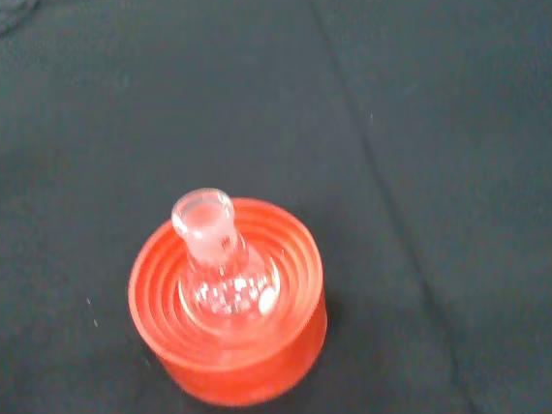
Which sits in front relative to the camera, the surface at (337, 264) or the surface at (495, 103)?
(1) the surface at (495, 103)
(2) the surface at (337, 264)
2
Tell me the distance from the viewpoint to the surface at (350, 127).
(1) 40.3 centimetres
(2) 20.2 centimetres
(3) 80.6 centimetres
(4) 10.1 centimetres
1
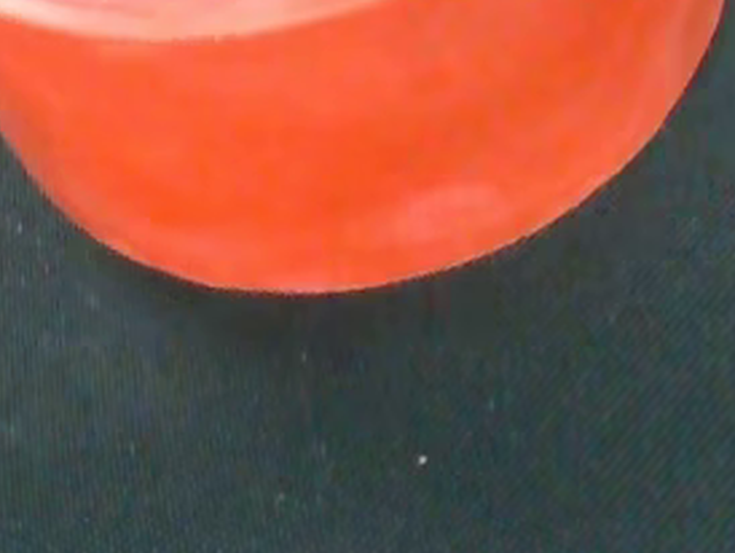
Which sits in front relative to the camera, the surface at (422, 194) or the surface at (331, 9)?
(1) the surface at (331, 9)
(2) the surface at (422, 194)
1
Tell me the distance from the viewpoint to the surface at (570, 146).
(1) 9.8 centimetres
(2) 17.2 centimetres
2
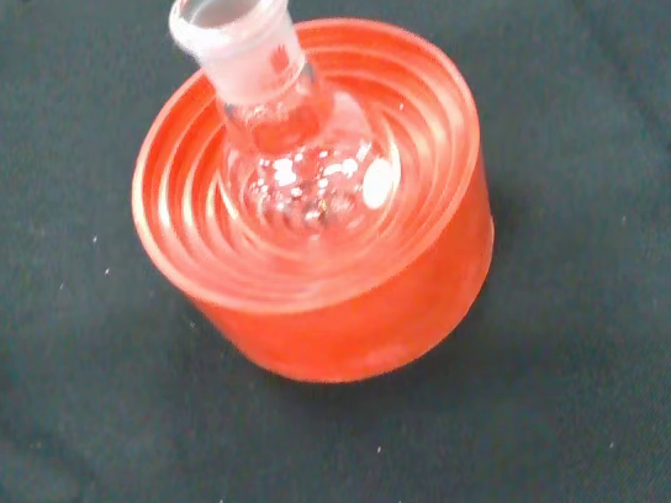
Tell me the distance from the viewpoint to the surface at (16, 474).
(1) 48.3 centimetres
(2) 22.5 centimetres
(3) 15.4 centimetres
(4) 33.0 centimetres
2
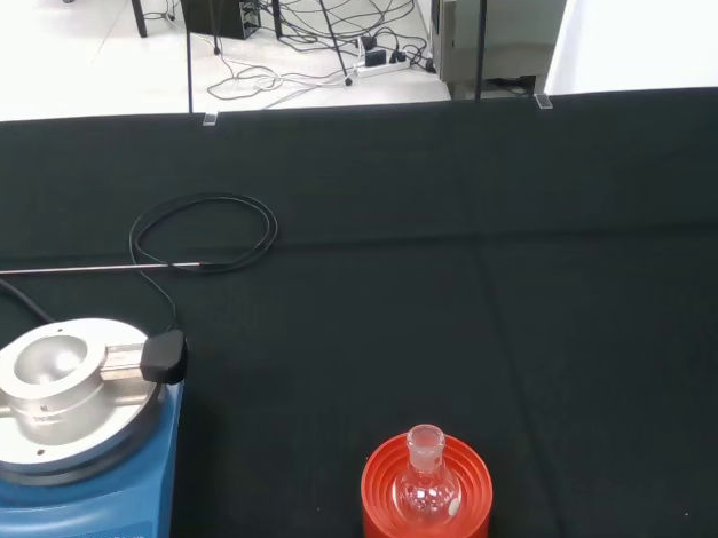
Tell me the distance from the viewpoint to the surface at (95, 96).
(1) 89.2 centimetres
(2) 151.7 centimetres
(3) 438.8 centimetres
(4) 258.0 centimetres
4
